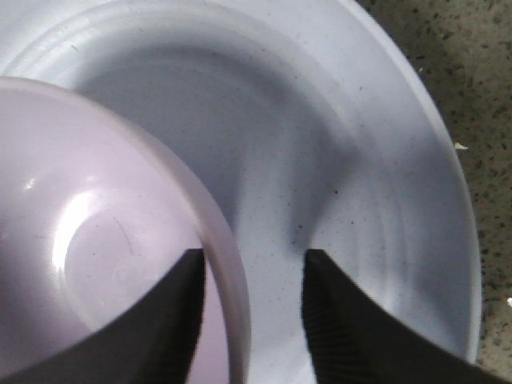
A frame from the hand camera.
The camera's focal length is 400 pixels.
What's the image-vertical offset of the bowl located at [102, 207] from the gripper's line in the wrist camera? up: 0.4 cm
how far the plate located at [310, 128] from gripper fingers 5.3 cm
Which way is the bowl located at [102, 207] from the fingertips, left or right, and how far? left: 6.1 cm
